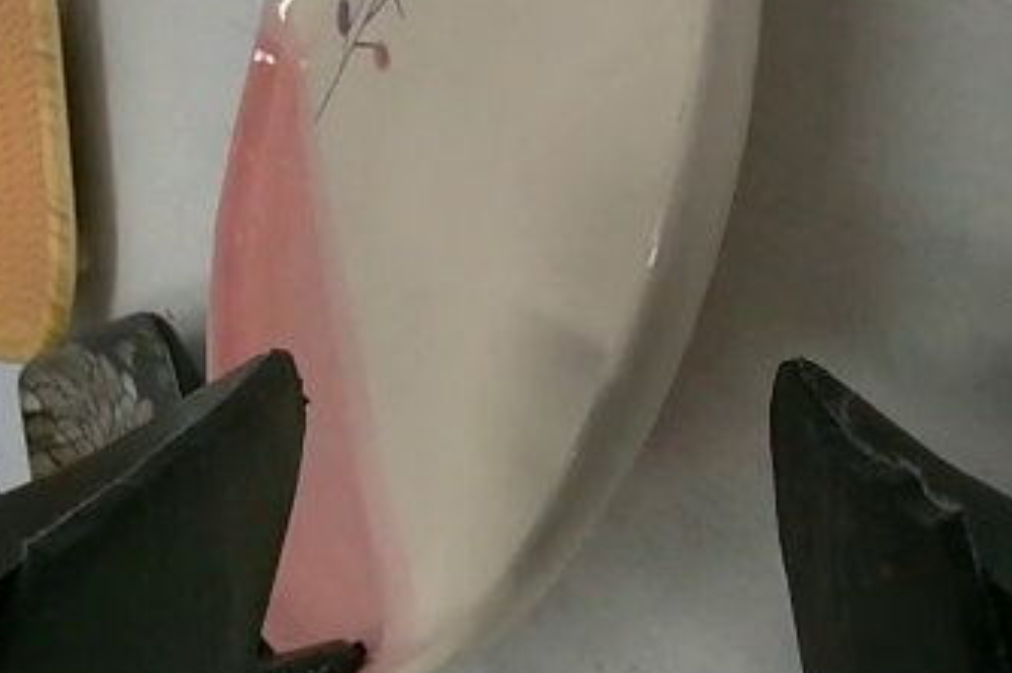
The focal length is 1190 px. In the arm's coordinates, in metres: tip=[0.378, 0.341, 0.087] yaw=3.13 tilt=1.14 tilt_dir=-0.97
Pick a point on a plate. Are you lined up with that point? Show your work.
Plate: at (501, 89)
Spot straight below the gripper: (659, 369)
Error right in the image ≈ -0.071 m
Error up in the image ≈ 0.044 m
Image right, in the arm's axes = (cos(yaw), sin(yaw)) = (cos(3.13), sin(3.13)) = (-1.000, 0.012)
Image up, in the arm's axes = (-sin(yaw), cos(yaw)) = (-0.012, -1.000)
Move = error right × image right + error up × image up = -0.071 × (-1.000, 0.012) + 0.044 × (-0.012, -1.000) = (0.070, -0.045) m
Goal = tip + move = (0.378, 0.341) + (0.070, -0.045) = (0.448, 0.296) m
Length of the move = √(0.070² + (-0.045)²) = 0.083 m
Lined up (within 0.02 m)? 0.083 ≥ 0.02, so no
